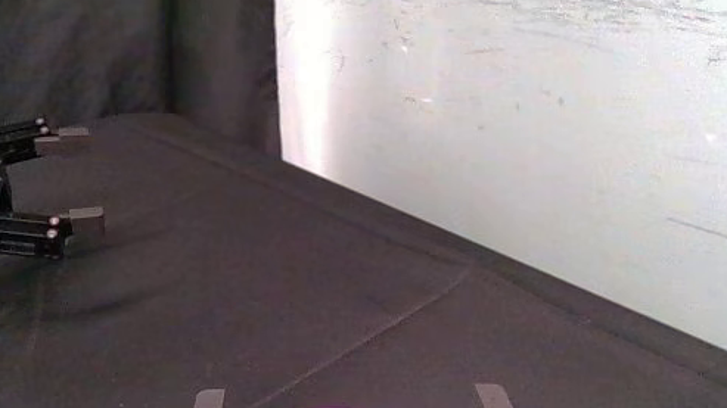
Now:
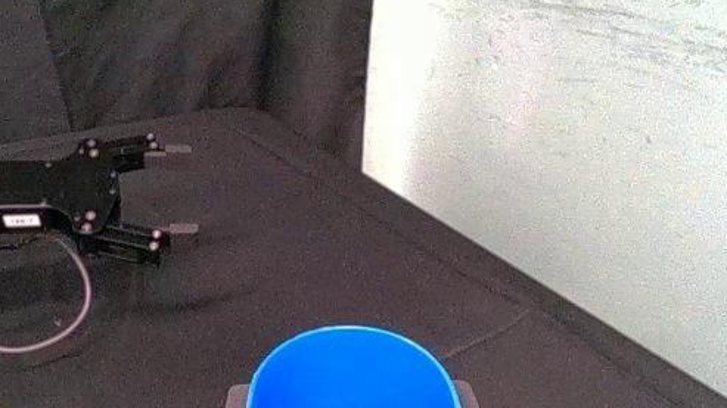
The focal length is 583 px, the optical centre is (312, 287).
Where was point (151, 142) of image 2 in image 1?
[41, 126]
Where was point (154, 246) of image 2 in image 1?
[52, 234]
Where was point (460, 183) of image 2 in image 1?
[383, 170]
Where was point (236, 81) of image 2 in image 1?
[140, 84]
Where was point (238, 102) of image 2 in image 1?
[144, 106]
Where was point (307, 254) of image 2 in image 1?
[232, 241]
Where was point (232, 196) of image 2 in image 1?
[145, 195]
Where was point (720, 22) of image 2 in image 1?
out of view
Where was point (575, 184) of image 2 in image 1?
[496, 155]
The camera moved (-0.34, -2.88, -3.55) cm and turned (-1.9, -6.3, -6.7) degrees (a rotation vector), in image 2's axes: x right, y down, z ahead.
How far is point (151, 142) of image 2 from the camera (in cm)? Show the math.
Match in image 1: (41, 126)
Lens distortion: small
With the camera's turn undone = (41, 126) rotated by (1.9, 6.3, 6.7) degrees = (134, 86)
Disparity in y = 86 - 142 = -56 px
Pixels from centre = 86 - 287 = -201 px
Depth = (focal length * move down - pixels from centre * move ahead) / disparity = (583 * (-2.88) - (-201) * (-3.55)) / (-56) = (-1679.04 - 713.55) / (-56) = -2392.59 / (-56) = 42.7 cm
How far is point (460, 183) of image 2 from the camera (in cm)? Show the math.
Match in image 1: (383, 170)
Lens distortion: small
With the camera's turn undone = (383, 170) rotated by (1.9, 6.3, 6.7) degrees = (465, 160)
Disparity in y = 160 - 183 = -23 px
Pixels from centre = 160 - 287 = -127 px
Depth = (focal length * move down - pixels from centre * move ahead) / disparity = (583 * (-2.88) - (-127) * (-3.55)) / (-23) = (-1679.04 - 450.85) / (-23) = -2129.89 / (-23) = 92.6 cm
